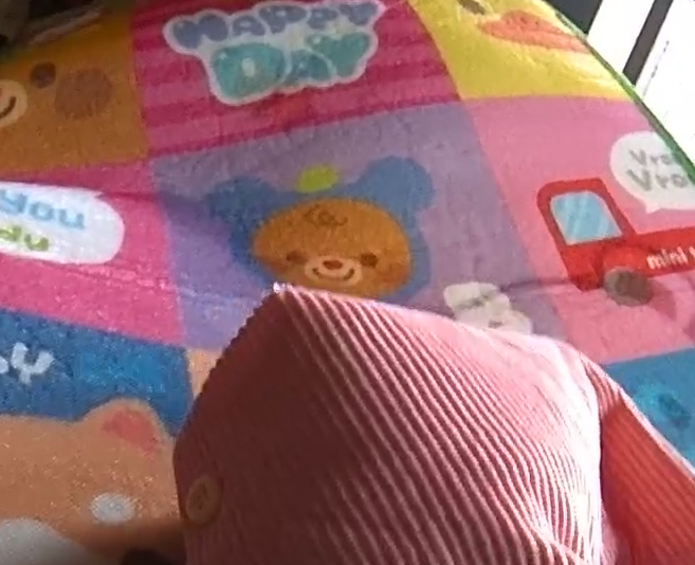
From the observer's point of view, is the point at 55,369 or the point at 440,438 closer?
the point at 440,438

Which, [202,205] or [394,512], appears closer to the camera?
[394,512]

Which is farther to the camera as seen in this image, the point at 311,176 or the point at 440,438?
the point at 311,176

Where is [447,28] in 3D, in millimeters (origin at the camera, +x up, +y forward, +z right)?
(174, 520, 70)

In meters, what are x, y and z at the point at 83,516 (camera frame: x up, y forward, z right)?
(-0.065, 0.209, -0.074)

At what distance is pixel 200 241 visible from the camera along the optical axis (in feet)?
1.299

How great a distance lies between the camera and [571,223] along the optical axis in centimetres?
43.3

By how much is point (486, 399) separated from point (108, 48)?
408 millimetres

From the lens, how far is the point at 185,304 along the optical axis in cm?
33.5

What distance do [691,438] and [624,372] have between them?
0.153 ft

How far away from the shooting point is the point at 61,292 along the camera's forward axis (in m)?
0.303

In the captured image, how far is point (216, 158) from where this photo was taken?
463mm

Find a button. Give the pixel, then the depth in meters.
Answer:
[202, 498], 0.165 meters

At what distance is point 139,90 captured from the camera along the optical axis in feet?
1.557

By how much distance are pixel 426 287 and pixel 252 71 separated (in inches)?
7.32

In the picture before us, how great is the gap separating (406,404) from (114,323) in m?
0.173

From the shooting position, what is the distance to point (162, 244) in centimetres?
37.4

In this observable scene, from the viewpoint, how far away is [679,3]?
3.010 meters
